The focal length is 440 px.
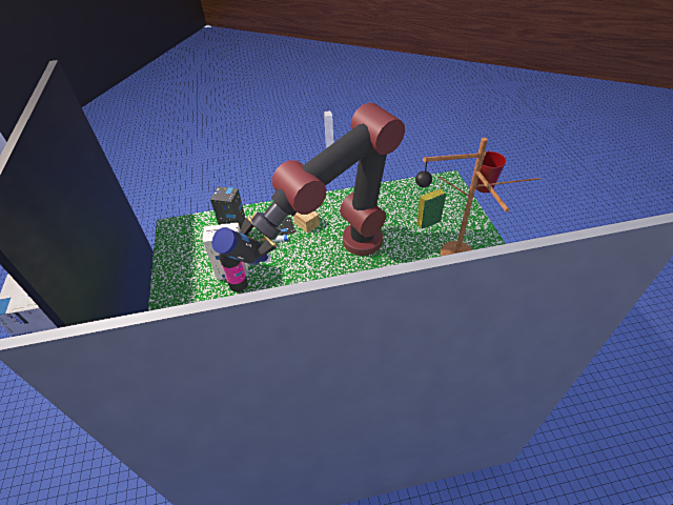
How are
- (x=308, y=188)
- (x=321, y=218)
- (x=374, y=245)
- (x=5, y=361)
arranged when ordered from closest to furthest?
(x=5, y=361) → (x=308, y=188) → (x=374, y=245) → (x=321, y=218)

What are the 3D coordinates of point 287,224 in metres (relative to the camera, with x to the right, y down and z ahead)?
(-0.176, -0.100, 1.588)

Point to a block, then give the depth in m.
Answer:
(307, 221), 1.522 m

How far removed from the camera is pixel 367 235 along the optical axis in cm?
140.9

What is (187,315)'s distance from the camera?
0.688m

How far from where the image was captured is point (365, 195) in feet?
4.354

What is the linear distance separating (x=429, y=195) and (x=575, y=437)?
1.272 metres

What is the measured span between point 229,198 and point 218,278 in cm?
25.9

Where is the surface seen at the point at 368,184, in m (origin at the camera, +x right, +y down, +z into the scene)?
(0.094, -0.200, 1.302)

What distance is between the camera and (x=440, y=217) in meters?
1.397

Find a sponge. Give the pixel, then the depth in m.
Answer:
(430, 208), 1.345 m

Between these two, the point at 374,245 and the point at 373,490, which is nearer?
the point at 374,245

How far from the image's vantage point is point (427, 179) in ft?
3.635

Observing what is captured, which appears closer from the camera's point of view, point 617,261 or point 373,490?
point 617,261

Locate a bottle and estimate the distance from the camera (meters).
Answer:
(238, 246), 1.125 meters

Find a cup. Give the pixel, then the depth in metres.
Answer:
(491, 173), 1.298 metres

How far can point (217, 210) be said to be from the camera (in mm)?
1425

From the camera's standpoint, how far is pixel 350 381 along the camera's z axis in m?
0.966

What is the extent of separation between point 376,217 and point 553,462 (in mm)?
1261

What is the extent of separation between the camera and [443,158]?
110.1cm

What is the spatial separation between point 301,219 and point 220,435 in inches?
29.72
